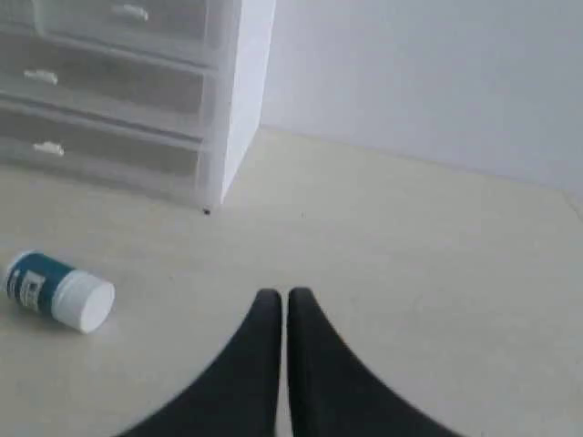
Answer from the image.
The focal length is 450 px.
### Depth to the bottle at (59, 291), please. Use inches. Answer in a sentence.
From where the picture was taken, the bottle at (59, 291) is about 12.4 inches away.

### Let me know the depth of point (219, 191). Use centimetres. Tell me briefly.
Along the camera's viewing axis, point (219, 191) is 47.5 centimetres out.

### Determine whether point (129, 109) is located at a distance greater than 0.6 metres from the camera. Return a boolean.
False

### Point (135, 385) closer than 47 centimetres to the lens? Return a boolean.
True

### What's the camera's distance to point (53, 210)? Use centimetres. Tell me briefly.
Looking through the camera, point (53, 210) is about 42.8 centimetres away.

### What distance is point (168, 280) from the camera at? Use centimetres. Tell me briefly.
Looking through the camera, point (168, 280) is about 37.8 centimetres away.

